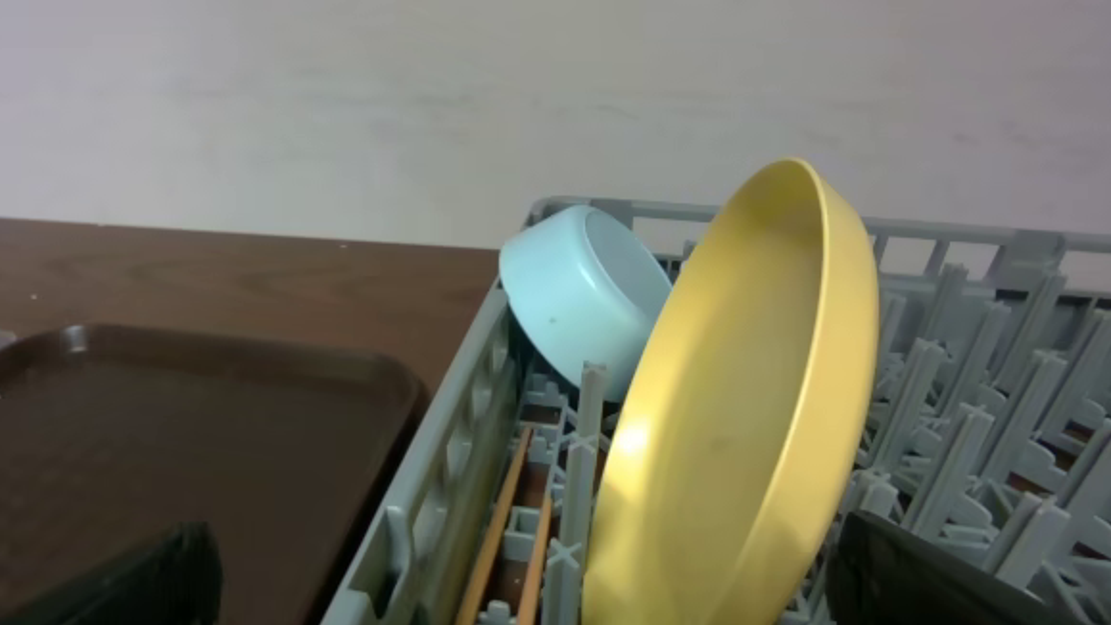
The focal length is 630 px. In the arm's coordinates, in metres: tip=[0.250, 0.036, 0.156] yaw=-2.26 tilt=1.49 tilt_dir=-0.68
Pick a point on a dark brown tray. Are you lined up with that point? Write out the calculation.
Dark brown tray: at (112, 432)
Spot straight below the gripper: below the picture
Gap right in the picture ≈ -0.247 m
Gap up in the picture ≈ 0.231 m
Picture right, in the arm's axes = (cos(yaw), sin(yaw)) = (cos(-2.26), sin(-2.26)) = (-0.636, -0.772)
Picture up, in the arm's axes = (-sin(yaw), cos(yaw)) = (0.772, -0.636)
Move = gap right · picture right + gap up · picture up = -0.247 · (-0.636, -0.772) + 0.231 · (0.772, -0.636) = (0.335, 0.044) m
Target = tip + move = (0.250, 0.036) + (0.335, 0.044) = (0.585, 0.080) m
Distance to move = √(0.335² + 0.044²) = 0.338 m
Lined up (within 0.02 m)? 0.338 ≥ 0.02, so no
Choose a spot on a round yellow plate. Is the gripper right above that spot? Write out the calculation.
Round yellow plate: at (743, 409)
Spot straight below the gripper: below the picture
Gap right in the picture ≈ 0.085 m
Gap up in the picture ≈ 0.131 m
Picture right, in the arm's axes = (cos(yaw), sin(yaw)) = (cos(-2.26), sin(-2.26)) = (-0.636, -0.772)
Picture up, in the arm's axes = (-sin(yaw), cos(yaw)) = (0.772, -0.636)
Move = gap right · picture right + gap up · picture up = 0.085 · (-0.636, -0.772) + 0.131 · (0.772, -0.636) = (0.047, -0.149) m
Target = tip + move = (0.250, 0.036) + (0.047, -0.149) = (0.297, -0.113) m
Distance to move = √(0.047² + (-0.149)²) = 0.156 m
Lined up (within 0.02 m)? 0.156 ≥ 0.02, so no
